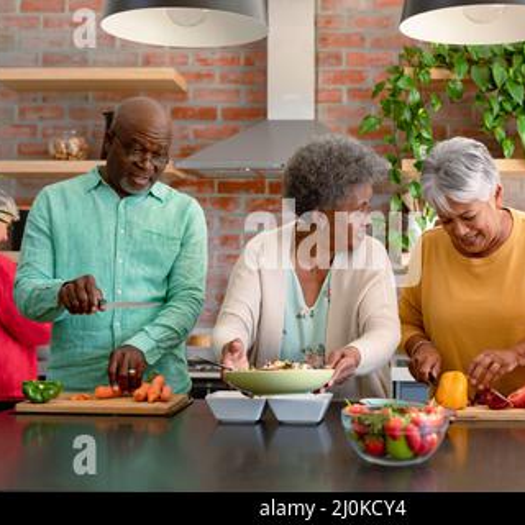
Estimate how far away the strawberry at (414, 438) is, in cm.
153.1
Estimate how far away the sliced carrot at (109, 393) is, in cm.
223.6
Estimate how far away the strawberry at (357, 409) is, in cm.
166.6
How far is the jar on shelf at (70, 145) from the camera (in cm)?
460.5
